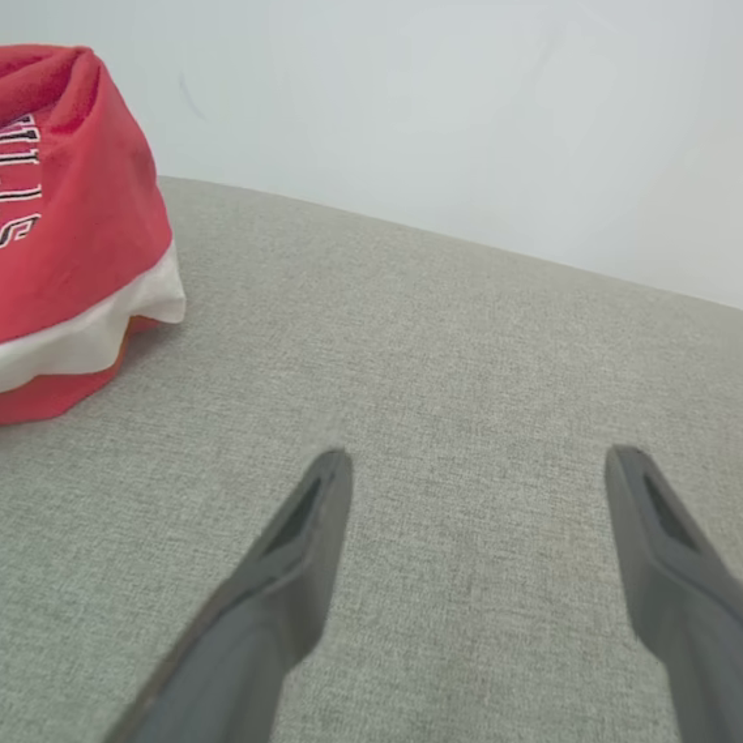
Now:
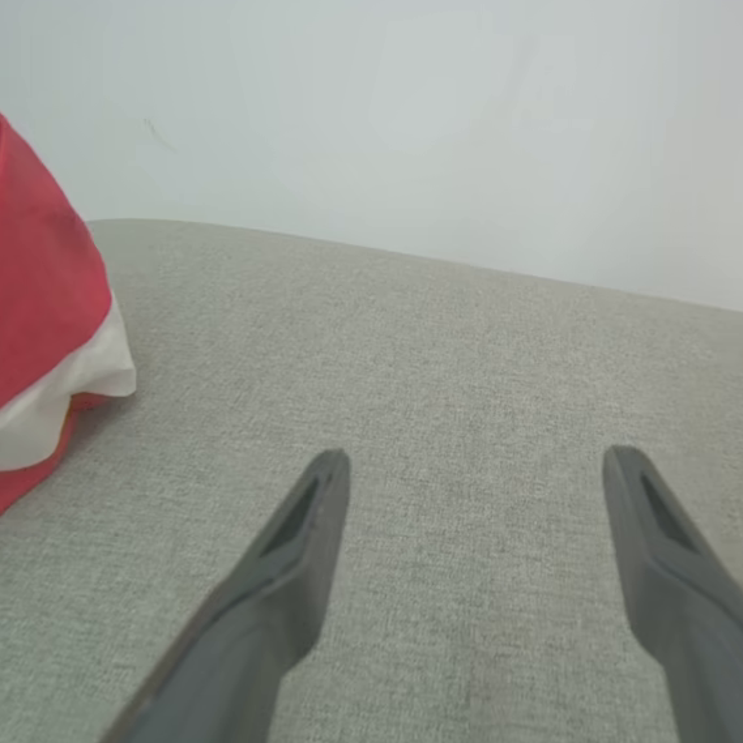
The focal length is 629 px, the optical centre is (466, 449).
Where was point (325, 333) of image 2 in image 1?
[351, 289]
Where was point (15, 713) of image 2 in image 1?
[82, 569]
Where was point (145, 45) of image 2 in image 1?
[187, 14]
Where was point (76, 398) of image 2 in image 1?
[133, 320]
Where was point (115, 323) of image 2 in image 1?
[173, 255]
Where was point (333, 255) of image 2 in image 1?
[357, 223]
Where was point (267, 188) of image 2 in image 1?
[292, 160]
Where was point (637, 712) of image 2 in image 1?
[612, 611]
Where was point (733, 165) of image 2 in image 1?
[735, 171]
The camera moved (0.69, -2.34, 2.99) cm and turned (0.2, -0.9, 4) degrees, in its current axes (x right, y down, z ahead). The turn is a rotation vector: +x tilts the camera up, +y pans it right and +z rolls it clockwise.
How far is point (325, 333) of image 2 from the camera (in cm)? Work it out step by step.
Match in image 1: (351, 289)
Lens distortion: small
Without the rotation = (351, 289) rotated by (-0.2, 0.9, -4) degrees = (351, 300)
Disparity in y = 300 - 333 = -33 px
Pixels from centre = 300 - 449 = -149 px
Depth = (focal length * move down - pixels from centre * move ahead) / disparity = (629 * (-2.34) - (-149) * 2.99) / (-33) = (-1471.86 - (-445.51)) / (-33) = -1026.35 / (-33) = 31.1 cm
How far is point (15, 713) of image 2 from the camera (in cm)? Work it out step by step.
Match in image 1: (82, 569)
Lens distortion: too large to triangulate
Depth: about 15.6 cm
